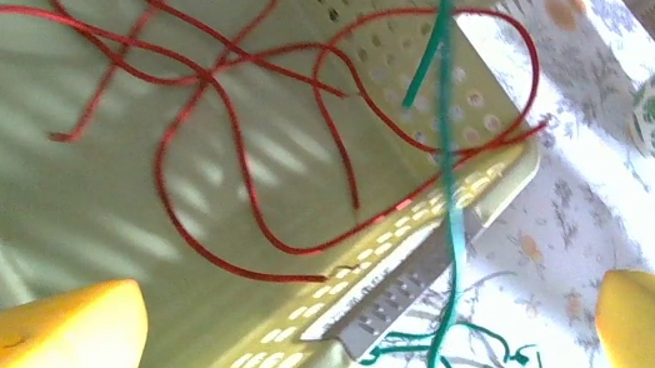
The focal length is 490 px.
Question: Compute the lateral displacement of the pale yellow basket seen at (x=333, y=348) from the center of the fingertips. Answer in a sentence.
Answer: The side offset from the fingertips to the pale yellow basket seen at (x=333, y=348) works out to 1.0 centimeters to the left.

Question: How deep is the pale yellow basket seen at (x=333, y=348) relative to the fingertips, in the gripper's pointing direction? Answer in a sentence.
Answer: Ignoring sideways offset, the pale yellow basket seen at (x=333, y=348) is ahead of the fingertips along the gripper's pointing direction by 3.4 centimeters.

